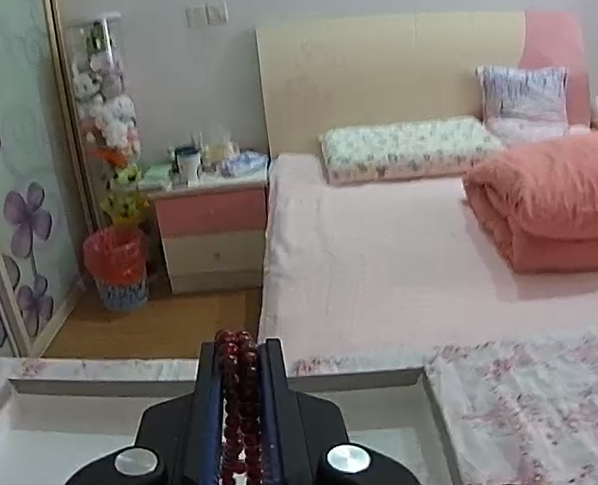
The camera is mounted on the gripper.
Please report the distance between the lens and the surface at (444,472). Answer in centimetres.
29 centimetres.
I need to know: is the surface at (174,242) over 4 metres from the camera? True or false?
False.
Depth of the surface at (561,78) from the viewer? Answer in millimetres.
2028 millimetres.
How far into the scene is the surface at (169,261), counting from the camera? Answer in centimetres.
209 centimetres.
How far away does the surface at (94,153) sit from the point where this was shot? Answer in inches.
83 inches.
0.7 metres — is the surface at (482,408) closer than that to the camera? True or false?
True.
